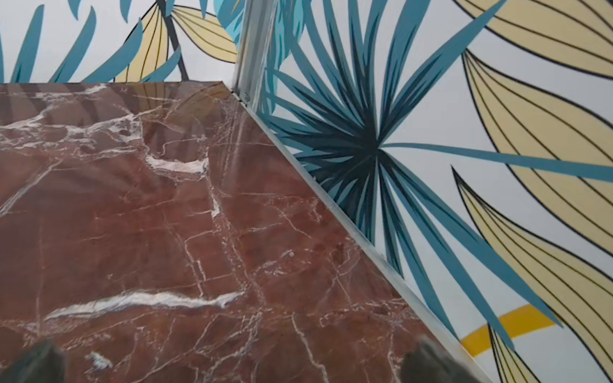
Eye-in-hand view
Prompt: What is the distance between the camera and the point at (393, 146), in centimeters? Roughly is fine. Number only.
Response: 39

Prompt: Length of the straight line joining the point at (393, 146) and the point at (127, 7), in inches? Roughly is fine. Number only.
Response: 15

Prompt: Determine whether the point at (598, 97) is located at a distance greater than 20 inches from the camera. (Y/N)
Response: N

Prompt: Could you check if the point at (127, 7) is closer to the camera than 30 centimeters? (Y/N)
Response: N

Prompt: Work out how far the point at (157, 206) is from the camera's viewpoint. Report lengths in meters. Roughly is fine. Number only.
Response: 0.31

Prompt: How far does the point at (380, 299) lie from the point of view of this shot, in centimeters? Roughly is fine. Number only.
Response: 31

